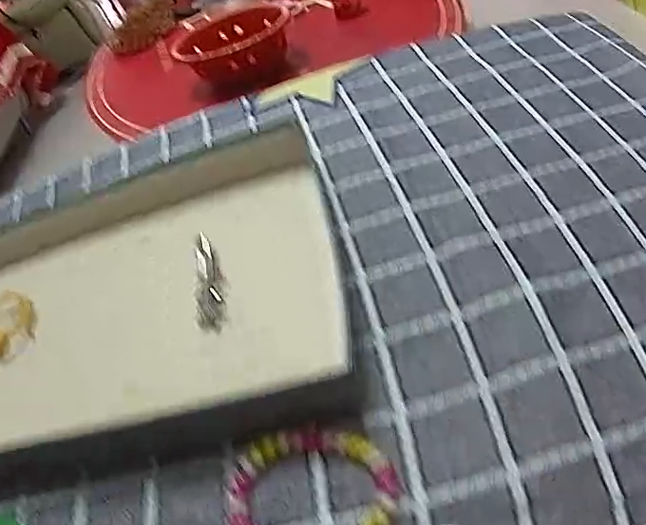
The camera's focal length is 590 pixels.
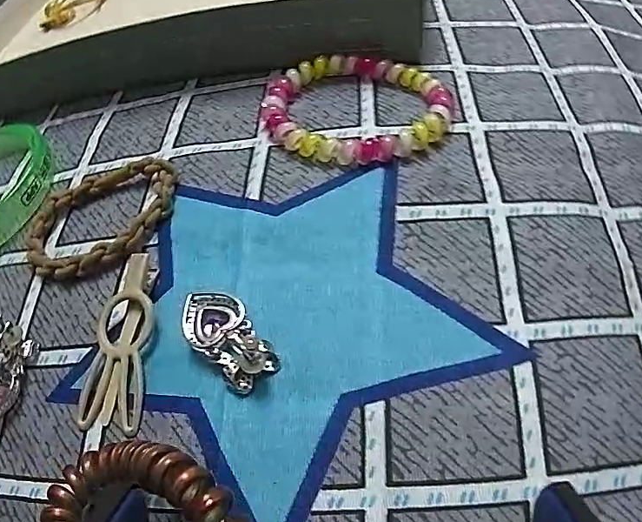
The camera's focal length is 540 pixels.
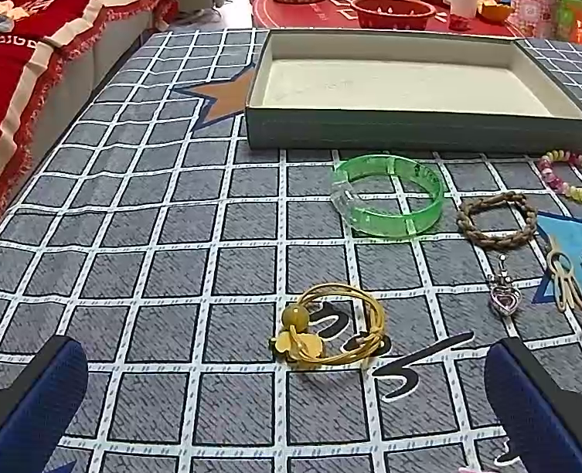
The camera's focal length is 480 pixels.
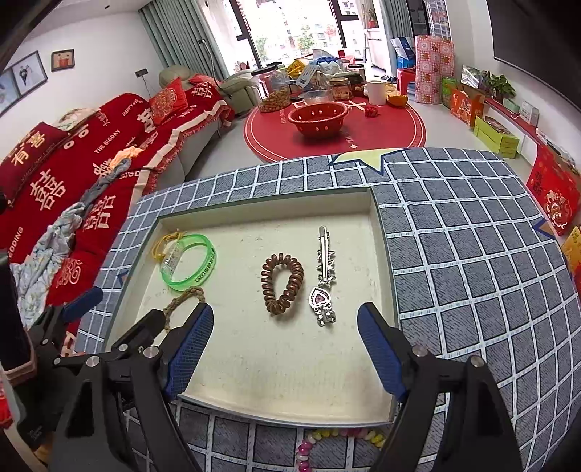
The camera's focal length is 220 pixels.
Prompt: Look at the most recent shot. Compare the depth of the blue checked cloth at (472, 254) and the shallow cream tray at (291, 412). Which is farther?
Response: the blue checked cloth

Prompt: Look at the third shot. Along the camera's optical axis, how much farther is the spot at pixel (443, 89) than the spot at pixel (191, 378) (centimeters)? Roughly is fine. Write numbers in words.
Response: twenty-three centimetres

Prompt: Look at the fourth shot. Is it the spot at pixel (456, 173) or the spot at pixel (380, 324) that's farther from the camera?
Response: the spot at pixel (456, 173)

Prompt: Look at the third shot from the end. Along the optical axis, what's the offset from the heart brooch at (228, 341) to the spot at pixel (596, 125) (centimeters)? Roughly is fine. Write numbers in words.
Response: five centimetres

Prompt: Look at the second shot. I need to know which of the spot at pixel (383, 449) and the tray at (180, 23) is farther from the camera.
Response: the tray at (180, 23)

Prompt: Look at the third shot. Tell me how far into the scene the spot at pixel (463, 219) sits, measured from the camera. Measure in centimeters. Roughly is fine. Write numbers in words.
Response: twenty-eight centimetres

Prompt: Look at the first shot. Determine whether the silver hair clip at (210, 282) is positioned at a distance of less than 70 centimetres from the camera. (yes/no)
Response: yes

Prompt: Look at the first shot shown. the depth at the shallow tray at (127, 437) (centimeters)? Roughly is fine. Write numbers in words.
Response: twenty-four centimetres

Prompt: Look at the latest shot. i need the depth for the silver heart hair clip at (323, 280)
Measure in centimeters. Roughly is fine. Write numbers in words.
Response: twenty centimetres

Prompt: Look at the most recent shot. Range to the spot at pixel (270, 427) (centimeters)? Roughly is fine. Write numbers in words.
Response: fourteen centimetres

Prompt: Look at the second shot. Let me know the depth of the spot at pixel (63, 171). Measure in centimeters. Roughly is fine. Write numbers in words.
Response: twenty-one centimetres

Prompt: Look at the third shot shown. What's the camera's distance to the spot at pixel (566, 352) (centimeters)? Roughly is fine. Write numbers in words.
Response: twenty-one centimetres

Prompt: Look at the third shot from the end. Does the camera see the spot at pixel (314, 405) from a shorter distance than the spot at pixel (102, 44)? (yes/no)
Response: yes

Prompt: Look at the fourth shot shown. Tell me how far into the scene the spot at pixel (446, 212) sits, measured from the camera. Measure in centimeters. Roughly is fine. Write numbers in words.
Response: twenty-one centimetres

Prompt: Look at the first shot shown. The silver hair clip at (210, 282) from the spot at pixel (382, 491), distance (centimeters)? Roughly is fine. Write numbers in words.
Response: sixteen centimetres

